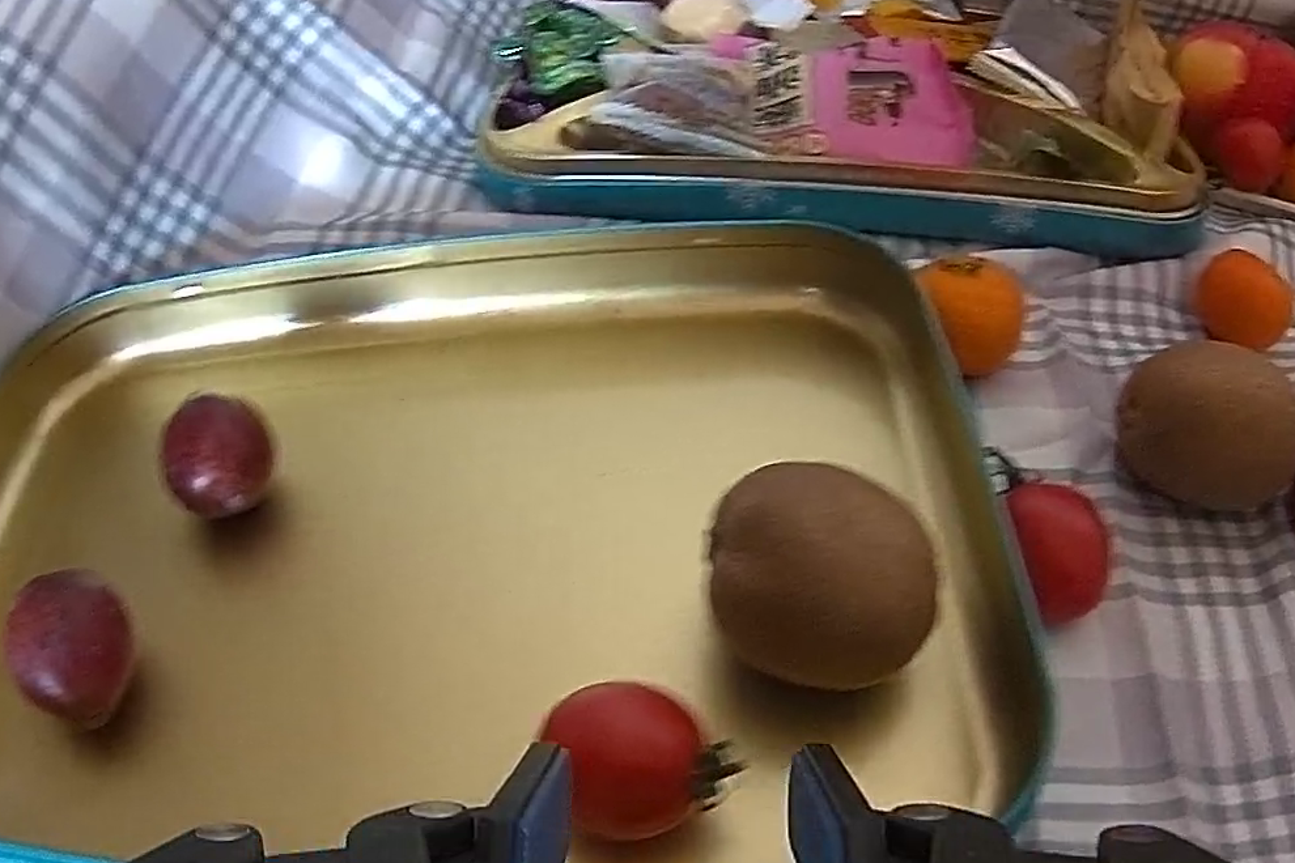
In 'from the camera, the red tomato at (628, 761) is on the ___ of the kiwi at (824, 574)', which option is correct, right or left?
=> Left
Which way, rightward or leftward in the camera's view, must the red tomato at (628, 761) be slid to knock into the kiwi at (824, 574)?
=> Rightward
